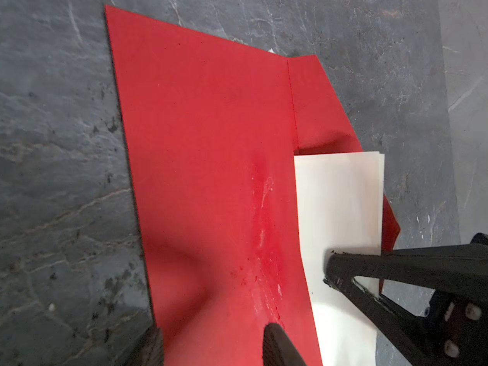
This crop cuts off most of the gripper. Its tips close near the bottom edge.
Which side would I find the letter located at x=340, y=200 on relative to my fingers, left or right?
(A) left
(B) right
-> B
Looking down the gripper's axis, how far ahead of the tips is the letter?
(A) 0.036 meters
(B) 0.071 meters
-> B
